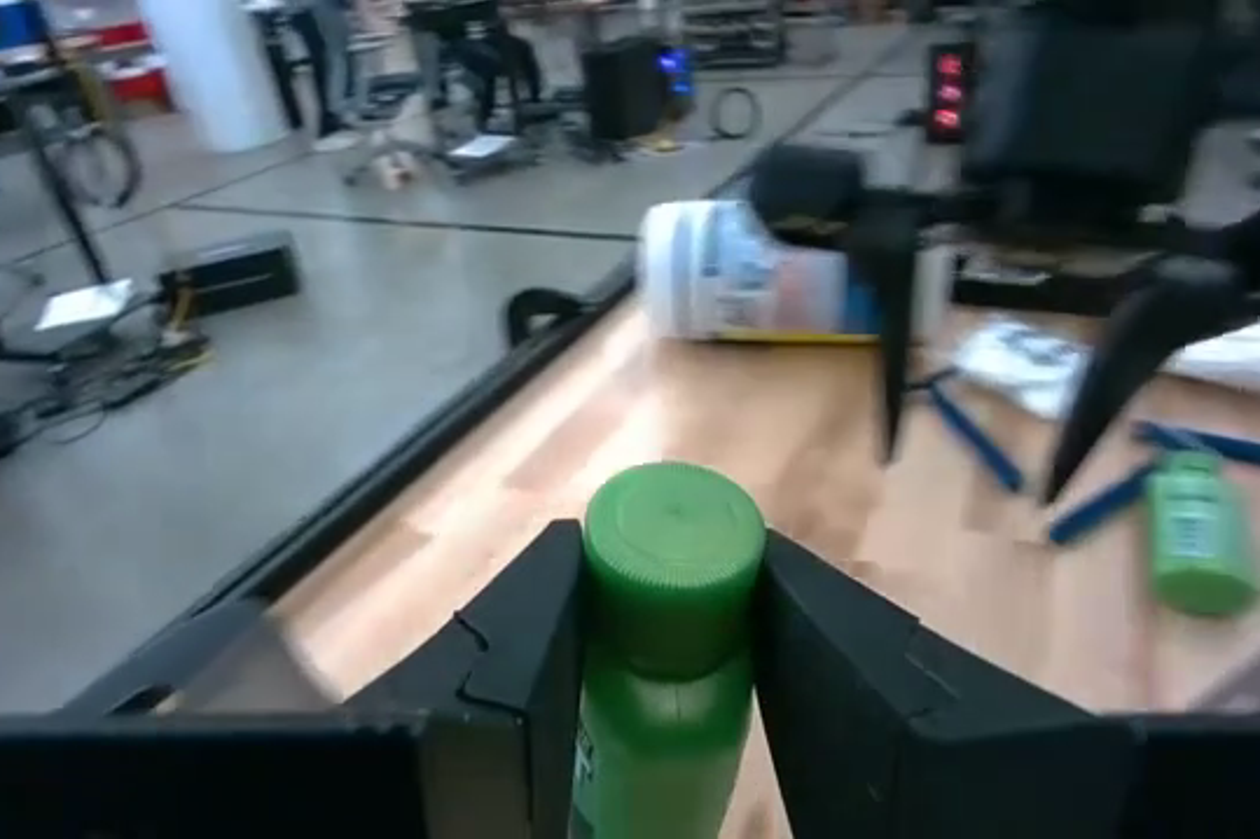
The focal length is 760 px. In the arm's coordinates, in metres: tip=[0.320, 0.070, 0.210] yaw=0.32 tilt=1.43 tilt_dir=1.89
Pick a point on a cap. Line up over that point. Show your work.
Cap: at (669, 552)
Where the gripper would land: (663, 557)
Error right in the image ≈ 0.000 m
Error up in the image ≈ -0.014 m
Image right, in the arm's axes = (cos(yaw), sin(yaw)) = (cos(0.32), sin(0.32)) = (0.949, 0.315)
Image up, in the arm's axes = (-sin(yaw), cos(yaw)) = (-0.315, 0.949)
Move = error right × image right + error up × image up = 0.000 × (0.949, 0.315) + (-0.014) × (-0.315, 0.949) = (0.004, -0.013) m
Target = tip + move = (0.320, 0.070) + (0.004, -0.013) = (0.324, 0.057) m
Length of the move = √(0.004² + (-0.013)²) = 0.014 m
Lined up before the move (within 0.02 m)? 0.014 < 0.02, so yes
